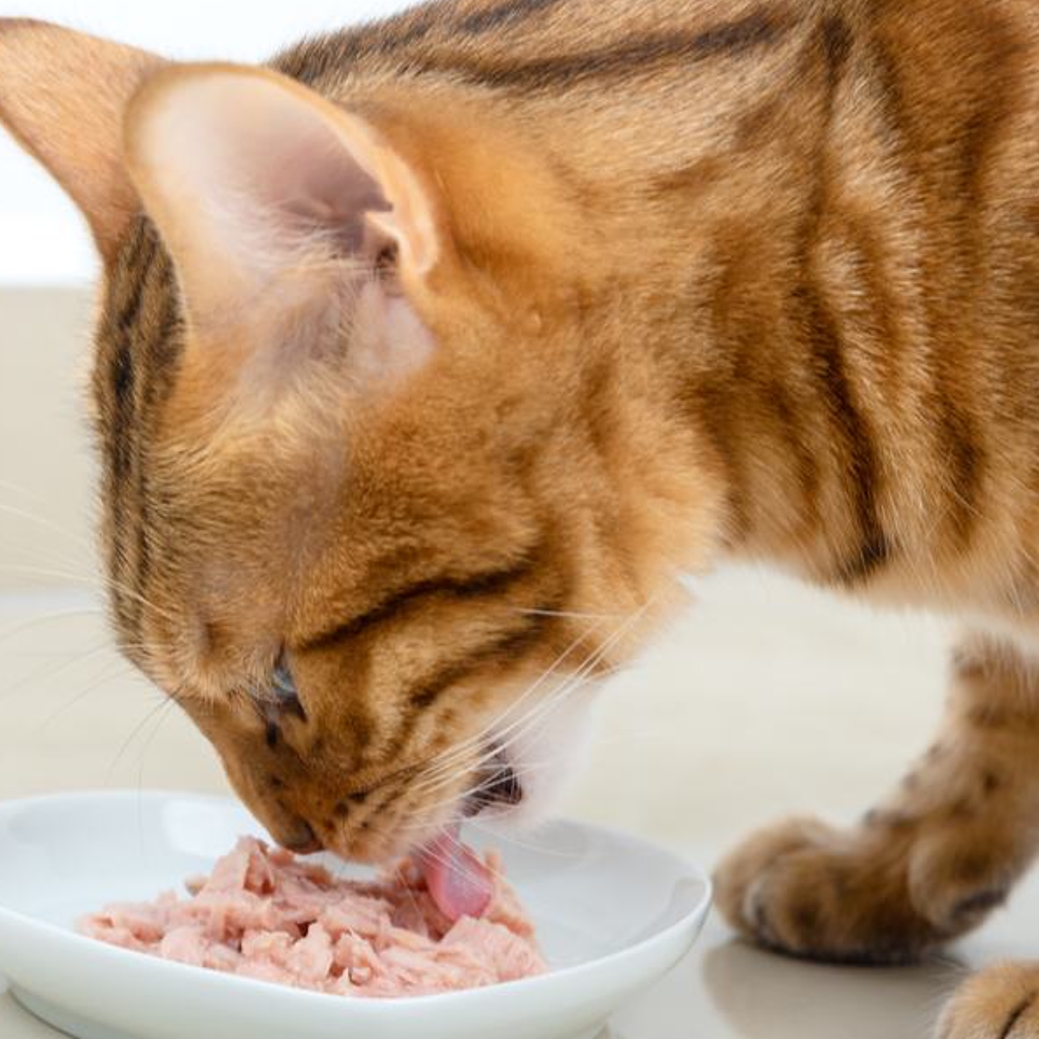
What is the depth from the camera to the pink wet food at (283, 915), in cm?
53.6
